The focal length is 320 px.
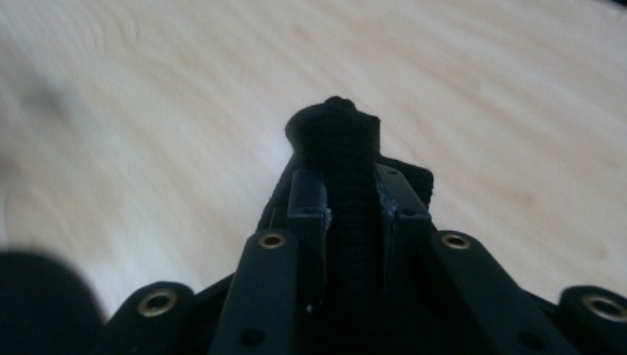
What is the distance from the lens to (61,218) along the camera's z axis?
17.7 centimetres

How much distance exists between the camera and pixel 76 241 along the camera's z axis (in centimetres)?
17.0

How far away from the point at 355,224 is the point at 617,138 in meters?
0.235

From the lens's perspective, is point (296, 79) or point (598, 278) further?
point (296, 79)

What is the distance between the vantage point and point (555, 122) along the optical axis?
0.722ft

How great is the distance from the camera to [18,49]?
0.245 m

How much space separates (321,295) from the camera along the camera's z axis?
78mm

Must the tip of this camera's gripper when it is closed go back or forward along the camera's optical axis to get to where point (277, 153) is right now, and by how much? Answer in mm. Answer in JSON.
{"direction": "forward", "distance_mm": 90}

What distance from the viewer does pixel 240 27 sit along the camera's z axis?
266 millimetres

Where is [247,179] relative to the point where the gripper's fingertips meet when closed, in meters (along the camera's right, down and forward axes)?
(-0.047, -0.007, 0.079)

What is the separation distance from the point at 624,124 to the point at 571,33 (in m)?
0.102

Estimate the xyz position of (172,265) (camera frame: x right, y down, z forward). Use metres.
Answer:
(-0.072, 0.045, 0.165)

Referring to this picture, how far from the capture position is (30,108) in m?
0.216

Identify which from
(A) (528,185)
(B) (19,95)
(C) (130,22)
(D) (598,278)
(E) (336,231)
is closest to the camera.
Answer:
(E) (336,231)

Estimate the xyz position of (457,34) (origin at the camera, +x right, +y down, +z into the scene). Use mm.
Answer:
(122, -121, 268)

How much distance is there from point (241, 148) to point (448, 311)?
0.544ft

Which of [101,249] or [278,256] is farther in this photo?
[101,249]

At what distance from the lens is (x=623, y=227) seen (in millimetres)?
180

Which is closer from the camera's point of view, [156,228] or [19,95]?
[156,228]

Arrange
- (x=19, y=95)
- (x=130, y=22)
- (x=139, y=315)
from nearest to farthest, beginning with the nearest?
1. (x=139, y=315)
2. (x=19, y=95)
3. (x=130, y=22)

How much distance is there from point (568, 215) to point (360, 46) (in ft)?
0.601

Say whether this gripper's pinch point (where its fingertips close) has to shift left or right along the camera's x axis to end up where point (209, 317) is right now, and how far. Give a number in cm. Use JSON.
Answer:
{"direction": "left", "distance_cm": 3.0}

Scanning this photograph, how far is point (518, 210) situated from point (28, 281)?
0.262 meters

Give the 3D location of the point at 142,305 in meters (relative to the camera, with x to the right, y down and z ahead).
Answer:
(-0.031, 0.023, 0.059)

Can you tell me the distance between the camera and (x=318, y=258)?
7.6 centimetres

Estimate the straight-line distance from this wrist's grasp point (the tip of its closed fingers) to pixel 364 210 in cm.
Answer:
2.6

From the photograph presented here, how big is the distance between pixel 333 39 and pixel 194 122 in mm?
131
